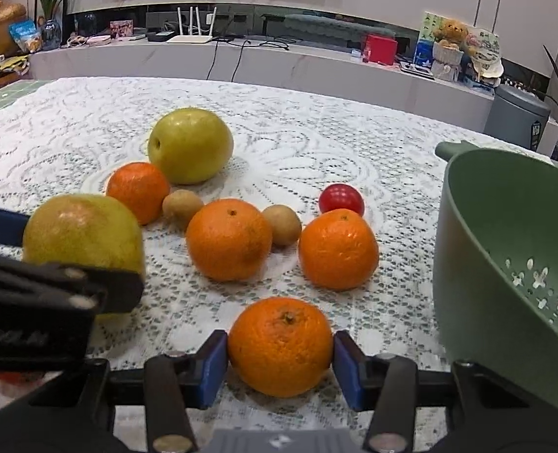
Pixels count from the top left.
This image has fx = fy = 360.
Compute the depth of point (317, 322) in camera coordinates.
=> 13.0 centimeters
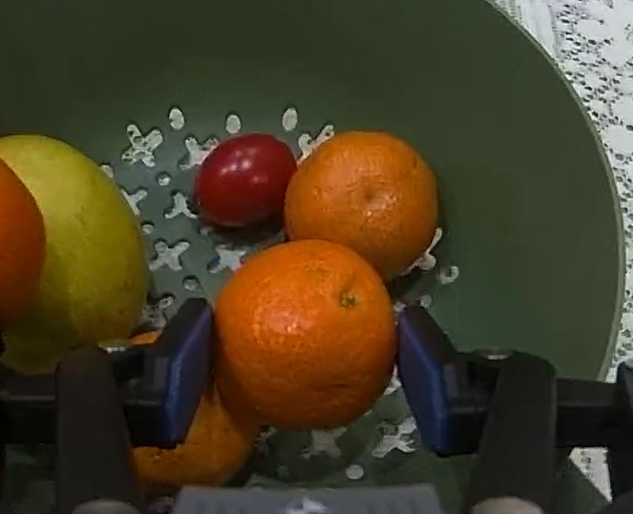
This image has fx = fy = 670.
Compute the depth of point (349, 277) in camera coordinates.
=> 14.1 centimeters
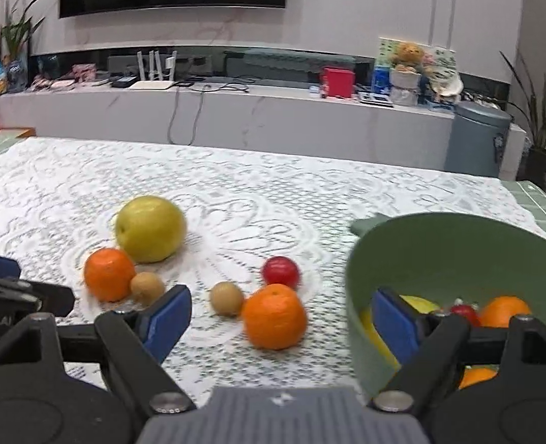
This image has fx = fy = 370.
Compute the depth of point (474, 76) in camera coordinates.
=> 161.7 centimeters
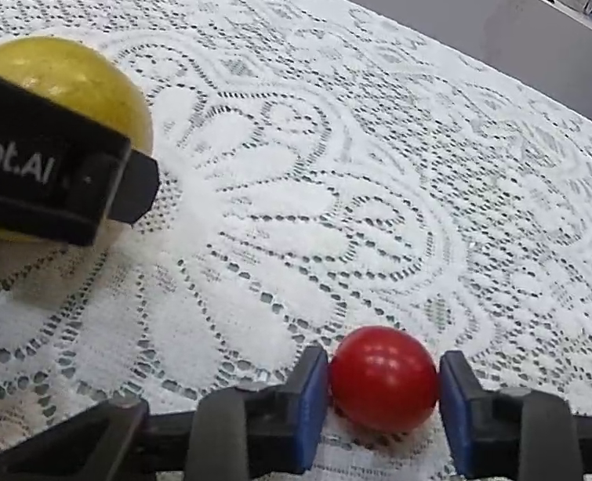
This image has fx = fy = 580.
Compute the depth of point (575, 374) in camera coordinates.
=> 20.6 centimeters
